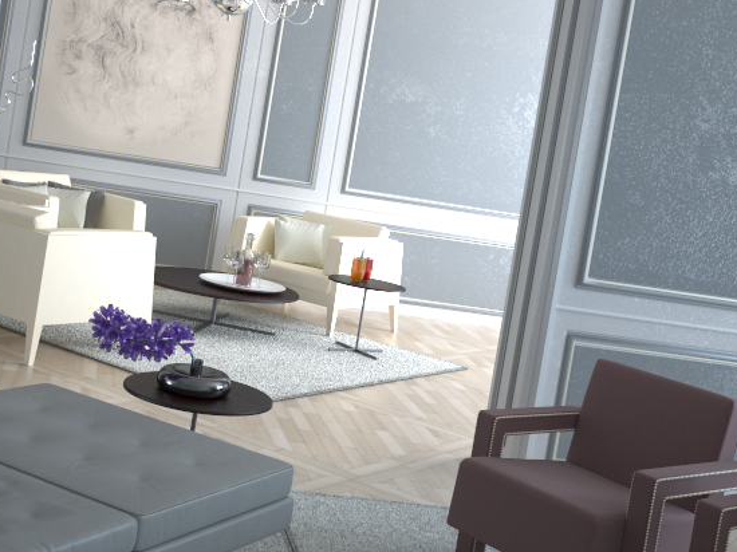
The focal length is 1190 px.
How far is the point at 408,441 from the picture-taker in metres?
4.73

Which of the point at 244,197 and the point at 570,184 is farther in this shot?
the point at 244,197

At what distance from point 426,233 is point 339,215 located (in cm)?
60

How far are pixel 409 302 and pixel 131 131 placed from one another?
2142mm

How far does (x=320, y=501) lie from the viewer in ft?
12.3

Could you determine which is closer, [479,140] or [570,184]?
[570,184]

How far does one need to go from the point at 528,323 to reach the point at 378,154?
3.63m

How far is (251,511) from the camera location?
8.89 feet

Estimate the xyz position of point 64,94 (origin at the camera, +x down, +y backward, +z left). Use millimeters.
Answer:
(-1133, -7292, 1901)

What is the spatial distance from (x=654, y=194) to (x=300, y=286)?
111 inches

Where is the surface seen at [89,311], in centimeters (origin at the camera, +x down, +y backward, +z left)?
(15, -510, 121)

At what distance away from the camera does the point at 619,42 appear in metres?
4.18

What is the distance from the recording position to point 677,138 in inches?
169

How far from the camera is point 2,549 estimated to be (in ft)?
6.68

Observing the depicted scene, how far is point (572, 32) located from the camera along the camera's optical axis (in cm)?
423

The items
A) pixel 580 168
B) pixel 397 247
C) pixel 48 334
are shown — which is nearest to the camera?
pixel 580 168

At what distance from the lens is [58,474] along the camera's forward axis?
247 centimetres

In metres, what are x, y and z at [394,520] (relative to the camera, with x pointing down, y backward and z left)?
(0.74, -3.72, -0.08)

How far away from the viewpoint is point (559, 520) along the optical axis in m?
2.97

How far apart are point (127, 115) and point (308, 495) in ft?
13.7

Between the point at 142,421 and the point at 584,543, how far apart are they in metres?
1.11

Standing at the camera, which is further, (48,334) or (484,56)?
(484,56)

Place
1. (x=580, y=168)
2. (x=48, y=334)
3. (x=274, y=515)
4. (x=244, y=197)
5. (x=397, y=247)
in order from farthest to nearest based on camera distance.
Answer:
(x=244, y=197) → (x=397, y=247) → (x=48, y=334) → (x=580, y=168) → (x=274, y=515)
